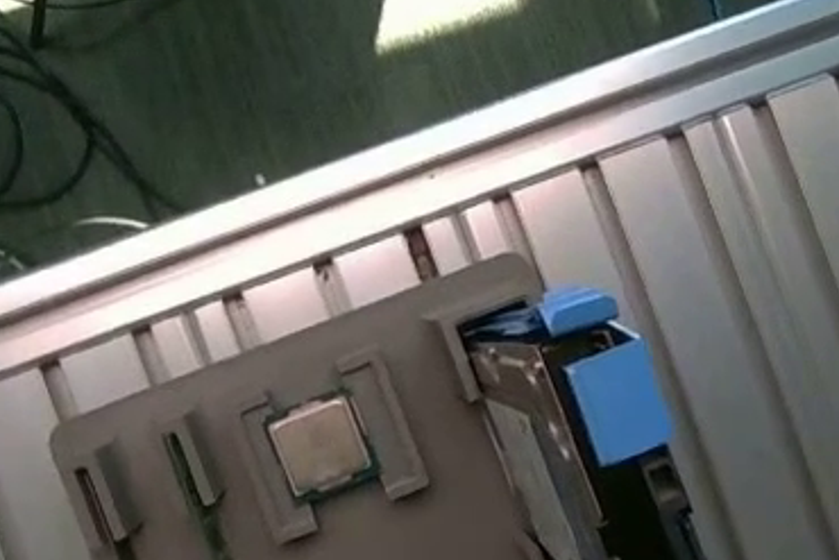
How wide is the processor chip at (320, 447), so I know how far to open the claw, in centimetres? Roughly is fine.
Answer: Something like 3 centimetres.
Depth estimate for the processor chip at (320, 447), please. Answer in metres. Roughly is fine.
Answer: Roughly 0.35 metres from the viewpoint.
